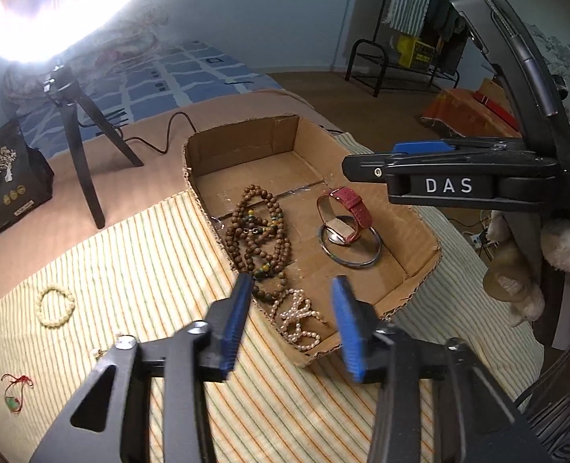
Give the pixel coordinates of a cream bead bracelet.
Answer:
(55, 306)

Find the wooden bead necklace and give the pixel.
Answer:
(259,238)

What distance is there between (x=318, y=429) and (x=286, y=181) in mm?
270

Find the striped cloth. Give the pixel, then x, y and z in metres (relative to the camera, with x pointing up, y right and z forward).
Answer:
(137, 270), at (-0.041, -0.147, 0.214)

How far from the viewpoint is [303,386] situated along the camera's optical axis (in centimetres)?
17.3

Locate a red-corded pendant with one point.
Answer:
(15, 392)

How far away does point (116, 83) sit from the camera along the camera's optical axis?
0.564 m

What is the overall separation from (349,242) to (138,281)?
0.217 metres

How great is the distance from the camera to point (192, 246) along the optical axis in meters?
0.239

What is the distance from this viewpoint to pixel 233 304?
0.311ft

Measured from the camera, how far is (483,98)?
1.050 metres

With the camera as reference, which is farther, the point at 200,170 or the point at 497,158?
the point at 200,170

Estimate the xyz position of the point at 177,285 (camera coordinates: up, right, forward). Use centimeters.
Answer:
(-5.1, -10.0, 21.2)

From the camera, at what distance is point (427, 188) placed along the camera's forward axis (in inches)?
3.62

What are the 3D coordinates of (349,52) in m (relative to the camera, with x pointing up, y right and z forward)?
(1.478, 0.532, 1.610)

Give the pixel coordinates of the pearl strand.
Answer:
[298, 318]

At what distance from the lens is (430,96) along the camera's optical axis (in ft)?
5.886

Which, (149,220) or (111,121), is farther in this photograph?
(111,121)

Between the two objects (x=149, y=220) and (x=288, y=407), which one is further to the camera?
(x=149, y=220)

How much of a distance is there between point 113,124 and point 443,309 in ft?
2.126

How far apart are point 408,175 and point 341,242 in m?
0.157

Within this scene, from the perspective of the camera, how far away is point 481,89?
1038 mm
